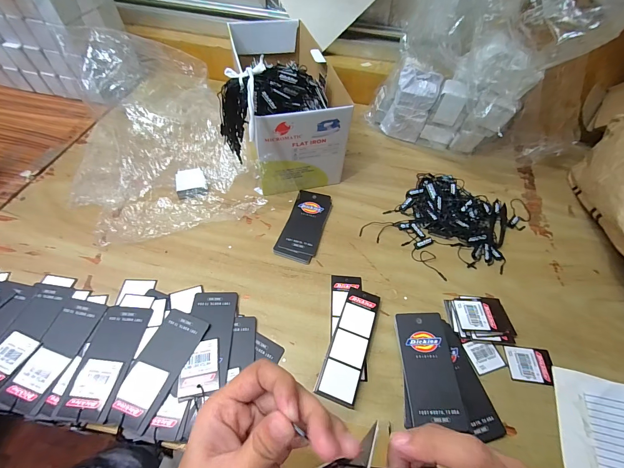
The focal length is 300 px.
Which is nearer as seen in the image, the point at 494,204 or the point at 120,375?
the point at 120,375

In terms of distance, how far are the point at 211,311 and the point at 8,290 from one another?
0.756 feet

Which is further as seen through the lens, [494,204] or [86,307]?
[494,204]

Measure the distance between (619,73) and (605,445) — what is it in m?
0.56

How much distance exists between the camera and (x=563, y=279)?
393mm

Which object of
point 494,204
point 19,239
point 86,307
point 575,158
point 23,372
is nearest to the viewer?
point 23,372

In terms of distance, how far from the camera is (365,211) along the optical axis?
17.55 inches

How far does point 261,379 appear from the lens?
0.17 m

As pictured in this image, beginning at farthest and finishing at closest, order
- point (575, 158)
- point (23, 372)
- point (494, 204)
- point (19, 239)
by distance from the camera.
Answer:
point (575, 158)
point (494, 204)
point (19, 239)
point (23, 372)

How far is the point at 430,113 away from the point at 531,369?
0.39 meters

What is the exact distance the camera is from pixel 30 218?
0.40 m

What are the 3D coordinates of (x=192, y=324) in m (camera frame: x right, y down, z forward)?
(-0.129, 0.098, 0.321)

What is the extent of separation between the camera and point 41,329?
315 millimetres

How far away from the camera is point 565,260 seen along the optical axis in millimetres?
412

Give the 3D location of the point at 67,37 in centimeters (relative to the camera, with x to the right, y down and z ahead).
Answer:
(-38.4, -30.9, 46.6)

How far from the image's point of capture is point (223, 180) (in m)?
0.43

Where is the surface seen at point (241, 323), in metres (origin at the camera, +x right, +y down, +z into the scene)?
(-0.079, 0.100, 0.331)

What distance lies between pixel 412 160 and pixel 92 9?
59.9 centimetres

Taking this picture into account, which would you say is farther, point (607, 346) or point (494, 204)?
point (494, 204)

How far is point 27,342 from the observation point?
1.000 feet

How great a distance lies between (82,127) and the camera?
52.2 cm

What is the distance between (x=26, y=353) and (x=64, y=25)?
48.1 cm

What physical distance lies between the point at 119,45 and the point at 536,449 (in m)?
0.72
